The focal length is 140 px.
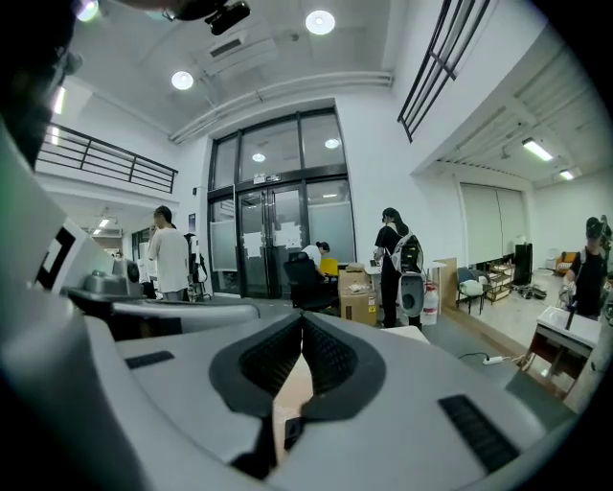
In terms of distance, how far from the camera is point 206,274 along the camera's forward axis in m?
3.006

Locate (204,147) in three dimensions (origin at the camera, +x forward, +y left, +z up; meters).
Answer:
(3.300, 3.047, 2.905)

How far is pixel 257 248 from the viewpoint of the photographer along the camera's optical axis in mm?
3207

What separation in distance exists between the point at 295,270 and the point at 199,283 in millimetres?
2489

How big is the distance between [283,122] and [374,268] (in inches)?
160.04

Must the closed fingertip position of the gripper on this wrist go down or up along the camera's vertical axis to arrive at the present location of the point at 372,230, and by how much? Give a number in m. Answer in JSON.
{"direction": "up", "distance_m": 0.300}

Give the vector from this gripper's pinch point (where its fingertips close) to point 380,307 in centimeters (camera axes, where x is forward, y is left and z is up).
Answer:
(193.8, -117.7, -93.9)

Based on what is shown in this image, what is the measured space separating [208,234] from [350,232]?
3.652m

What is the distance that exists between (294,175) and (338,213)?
123.4cm

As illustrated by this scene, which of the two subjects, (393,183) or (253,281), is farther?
(253,281)

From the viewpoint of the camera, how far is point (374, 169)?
236.6 centimetres

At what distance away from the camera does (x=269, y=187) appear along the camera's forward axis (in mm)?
3116

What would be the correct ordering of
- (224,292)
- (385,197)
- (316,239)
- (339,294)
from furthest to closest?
1. (224,292)
2. (316,239)
3. (385,197)
4. (339,294)

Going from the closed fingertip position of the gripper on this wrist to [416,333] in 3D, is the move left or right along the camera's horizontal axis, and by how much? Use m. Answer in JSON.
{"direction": "right", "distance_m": 0.489}

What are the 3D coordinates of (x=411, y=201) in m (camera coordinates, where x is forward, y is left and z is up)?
(2.223, -1.883, 0.771)

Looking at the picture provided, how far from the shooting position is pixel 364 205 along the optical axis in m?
2.436

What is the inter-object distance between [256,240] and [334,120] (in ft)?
11.235

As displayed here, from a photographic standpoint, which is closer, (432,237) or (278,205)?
(432,237)

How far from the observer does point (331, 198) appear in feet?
9.325

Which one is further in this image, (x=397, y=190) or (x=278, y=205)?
(x=278, y=205)

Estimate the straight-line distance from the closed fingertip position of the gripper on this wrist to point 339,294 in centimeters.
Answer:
202.6

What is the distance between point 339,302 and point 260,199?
2.709 meters

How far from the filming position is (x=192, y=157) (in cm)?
341.1

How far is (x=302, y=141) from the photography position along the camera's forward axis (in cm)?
297.4

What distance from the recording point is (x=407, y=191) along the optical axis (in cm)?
223.2

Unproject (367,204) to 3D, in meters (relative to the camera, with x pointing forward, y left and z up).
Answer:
(2.425, -1.080, 0.712)

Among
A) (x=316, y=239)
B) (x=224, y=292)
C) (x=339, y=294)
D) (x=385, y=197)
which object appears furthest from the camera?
(x=224, y=292)
